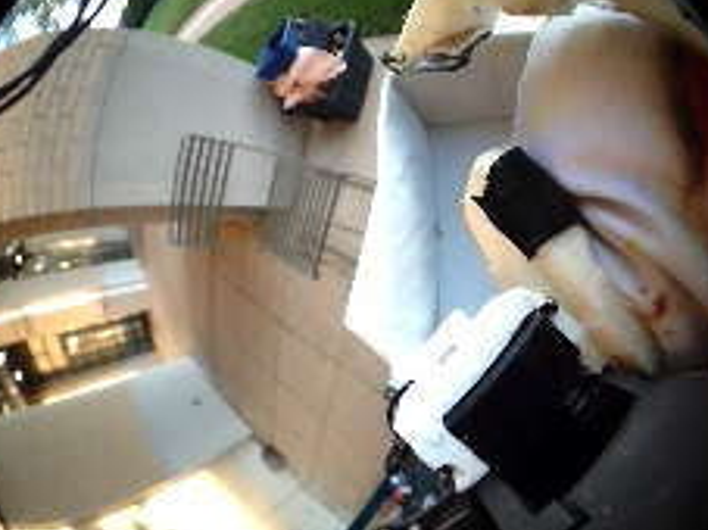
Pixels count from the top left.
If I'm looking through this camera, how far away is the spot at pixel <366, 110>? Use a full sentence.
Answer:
From the lens, the spot at pixel <366, 110> is about 1.153 metres away.
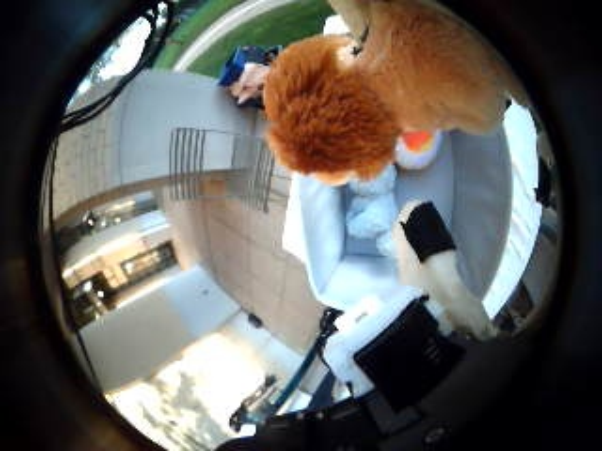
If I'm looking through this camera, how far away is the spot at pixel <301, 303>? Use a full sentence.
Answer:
From the lens, the spot at pixel <301, 303> is about 1.662 metres away.
